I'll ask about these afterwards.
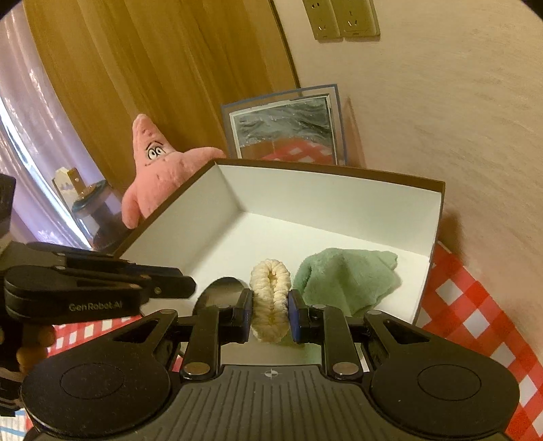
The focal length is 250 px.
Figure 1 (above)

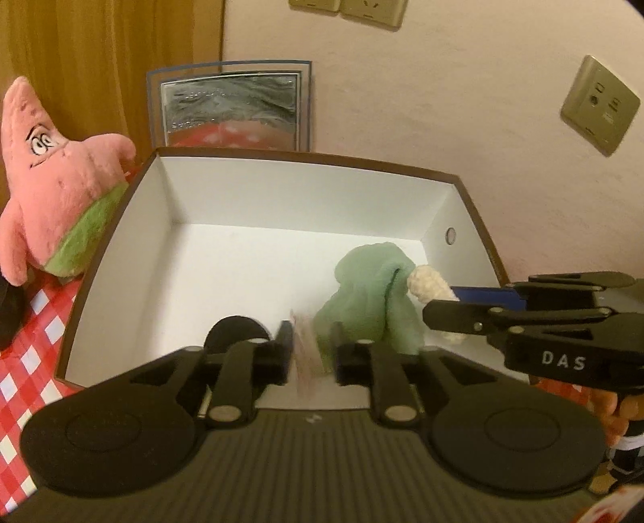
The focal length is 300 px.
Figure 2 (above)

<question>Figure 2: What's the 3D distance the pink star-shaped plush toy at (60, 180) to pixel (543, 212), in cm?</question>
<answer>55.4 cm</answer>
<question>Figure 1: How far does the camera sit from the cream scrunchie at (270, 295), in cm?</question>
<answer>13.2 cm</answer>
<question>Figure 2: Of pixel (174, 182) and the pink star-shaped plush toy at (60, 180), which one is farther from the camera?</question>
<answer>Pixel (174, 182)</answer>
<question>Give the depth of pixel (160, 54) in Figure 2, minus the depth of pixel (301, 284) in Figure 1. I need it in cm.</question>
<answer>10.4 cm</answer>
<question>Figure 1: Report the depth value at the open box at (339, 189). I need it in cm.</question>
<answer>28.9 cm</answer>
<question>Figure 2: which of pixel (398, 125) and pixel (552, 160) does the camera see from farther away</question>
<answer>Pixel (398, 125)</answer>
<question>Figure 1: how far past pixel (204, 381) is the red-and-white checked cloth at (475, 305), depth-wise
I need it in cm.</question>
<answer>15.6 cm</answer>
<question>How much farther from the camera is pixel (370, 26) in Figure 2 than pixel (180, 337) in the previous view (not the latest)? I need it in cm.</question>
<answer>20.8 cm</answer>
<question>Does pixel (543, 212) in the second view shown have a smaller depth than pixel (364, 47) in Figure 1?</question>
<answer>No</answer>
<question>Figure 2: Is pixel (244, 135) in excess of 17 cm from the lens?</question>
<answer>Yes</answer>
